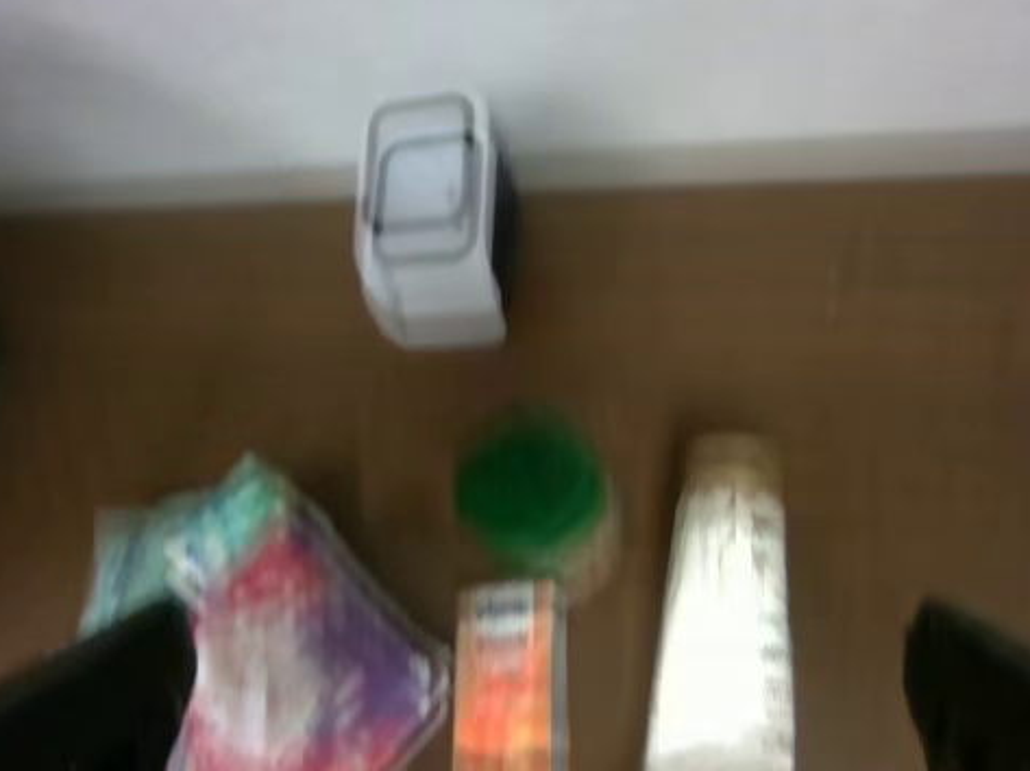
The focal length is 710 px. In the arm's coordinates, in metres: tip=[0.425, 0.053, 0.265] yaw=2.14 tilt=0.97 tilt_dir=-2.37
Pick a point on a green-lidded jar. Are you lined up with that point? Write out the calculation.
Green-lidded jar: pixel (534, 502)
Where the gripper would land if lowered vertically: (699, 730)
Gap right in the picture: about -0.059 m
Gap up in the picture: about 0.088 m
Picture right, in the arm's axes = (cos(yaw), sin(yaw)) = (cos(2.14), sin(2.14)) = (-0.539, 0.842)
Picture up, in the arm's axes = (-sin(yaw), cos(yaw)) = (-0.842, -0.539)
Move = gap right * picture right + gap up * picture up = -0.059 * (-0.539, 0.842) + 0.088 * (-0.842, -0.539) = (-0.042, -0.097) m
Goal = tip + move = (0.425, 0.053) + (-0.042, -0.097) = (0.383, -0.044) m
Length of the move = sqrt((-0.042)^2 + (-0.097)^2) = 0.106 m
Lined up (within 0.02 m)? 0.106 >= 0.02, so no
